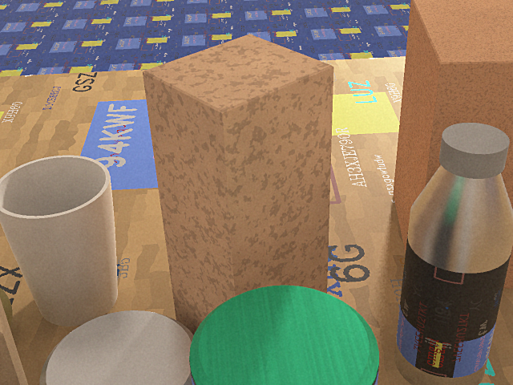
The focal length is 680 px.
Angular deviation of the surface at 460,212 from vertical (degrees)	23
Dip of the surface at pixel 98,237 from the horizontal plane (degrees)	85
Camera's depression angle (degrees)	34
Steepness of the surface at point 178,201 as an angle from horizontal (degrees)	90
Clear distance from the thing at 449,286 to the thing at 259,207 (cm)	4.3
